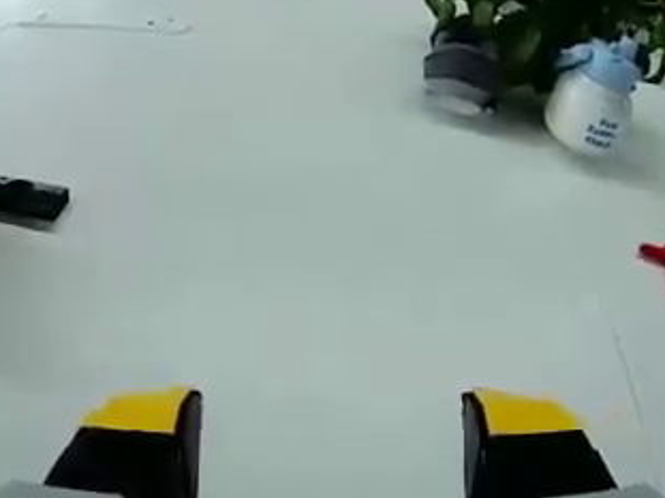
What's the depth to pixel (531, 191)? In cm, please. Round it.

roughly 43 centimeters

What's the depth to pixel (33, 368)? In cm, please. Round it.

roughly 23 centimeters

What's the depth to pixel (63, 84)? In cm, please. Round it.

roughly 42 centimeters

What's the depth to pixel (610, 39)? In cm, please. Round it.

roughly 44 centimeters

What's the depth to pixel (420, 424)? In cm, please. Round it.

roughly 26 centimeters

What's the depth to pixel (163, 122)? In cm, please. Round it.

roughly 41 centimeters

